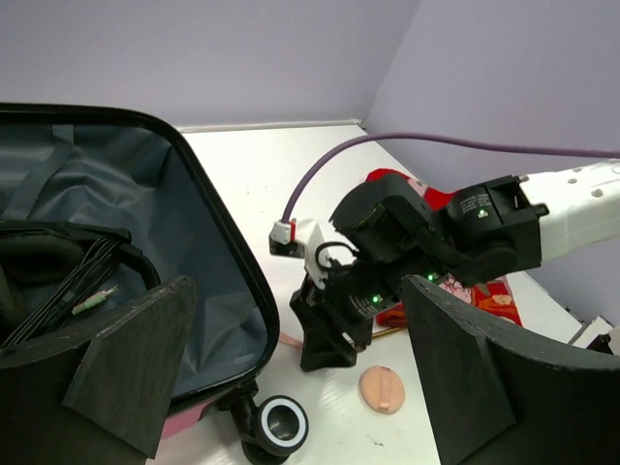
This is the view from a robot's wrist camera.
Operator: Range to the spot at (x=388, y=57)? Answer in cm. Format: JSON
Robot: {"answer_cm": 97.9}
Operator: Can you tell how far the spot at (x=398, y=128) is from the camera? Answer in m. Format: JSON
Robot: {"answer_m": 1.030}
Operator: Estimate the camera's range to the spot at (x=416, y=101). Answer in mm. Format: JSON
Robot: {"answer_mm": 973}
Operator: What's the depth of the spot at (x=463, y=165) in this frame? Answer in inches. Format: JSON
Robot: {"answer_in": 35.8}
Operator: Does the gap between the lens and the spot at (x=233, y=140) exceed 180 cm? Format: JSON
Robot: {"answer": false}
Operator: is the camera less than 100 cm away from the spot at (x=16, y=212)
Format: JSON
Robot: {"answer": true}
